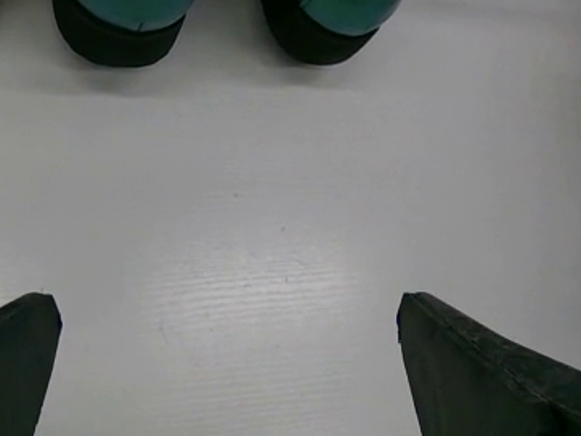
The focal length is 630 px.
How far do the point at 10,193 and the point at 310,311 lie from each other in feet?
0.661

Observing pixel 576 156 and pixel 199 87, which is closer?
pixel 199 87

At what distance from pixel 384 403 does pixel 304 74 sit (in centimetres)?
23.8

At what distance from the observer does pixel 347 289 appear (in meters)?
0.433

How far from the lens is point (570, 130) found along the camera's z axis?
1.853ft

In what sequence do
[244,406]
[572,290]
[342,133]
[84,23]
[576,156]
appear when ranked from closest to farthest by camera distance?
1. [84,23]
2. [244,406]
3. [342,133]
4. [572,290]
5. [576,156]

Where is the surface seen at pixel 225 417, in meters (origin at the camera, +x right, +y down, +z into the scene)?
(-0.040, 0.121, 0.376)

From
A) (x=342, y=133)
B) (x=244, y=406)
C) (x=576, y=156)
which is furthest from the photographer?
(x=576, y=156)

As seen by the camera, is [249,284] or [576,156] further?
[576,156]

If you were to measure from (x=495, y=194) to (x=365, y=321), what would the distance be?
0.162m

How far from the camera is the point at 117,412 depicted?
35.1cm

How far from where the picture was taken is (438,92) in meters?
0.512

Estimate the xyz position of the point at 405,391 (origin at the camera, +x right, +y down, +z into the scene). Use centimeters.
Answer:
(7.8, 12.0, 43.3)

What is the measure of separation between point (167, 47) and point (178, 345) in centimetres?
17.8

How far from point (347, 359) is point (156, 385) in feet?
0.427

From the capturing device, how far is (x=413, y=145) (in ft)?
1.602

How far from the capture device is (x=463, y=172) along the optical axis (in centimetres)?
50.2

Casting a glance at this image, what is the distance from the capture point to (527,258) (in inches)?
20.00

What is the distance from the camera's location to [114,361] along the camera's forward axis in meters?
0.357

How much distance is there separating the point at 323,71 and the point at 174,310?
0.210 metres

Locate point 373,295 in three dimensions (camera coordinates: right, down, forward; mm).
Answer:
(57, 54, 440)

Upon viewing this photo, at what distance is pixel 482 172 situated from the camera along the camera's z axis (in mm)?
510
